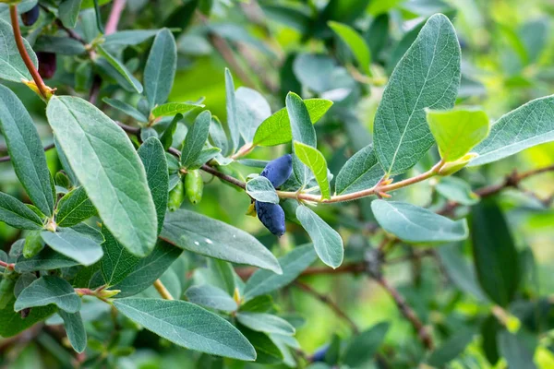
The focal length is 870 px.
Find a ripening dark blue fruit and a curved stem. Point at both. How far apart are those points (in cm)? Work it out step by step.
Ripening dark blue fruit: pixel (279, 170), depth ≈ 29.5 cm
Curved stem: pixel (25, 53), depth ≈ 26.9 cm
Gap across the image ≈ 8.6 cm
Depth gap = 29.5 − 26.9 = 2.6 cm
Straight-line distance = √(gap across the image² + depth gap²) = √(8.6² + 2.6²) = 9.0 cm
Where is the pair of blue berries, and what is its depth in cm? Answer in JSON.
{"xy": [276, 180], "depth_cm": 29.5}
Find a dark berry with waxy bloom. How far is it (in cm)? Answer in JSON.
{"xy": [270, 217], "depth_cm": 28.6}
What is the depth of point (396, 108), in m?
0.29
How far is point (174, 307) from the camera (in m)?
0.29
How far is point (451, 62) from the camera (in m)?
0.29
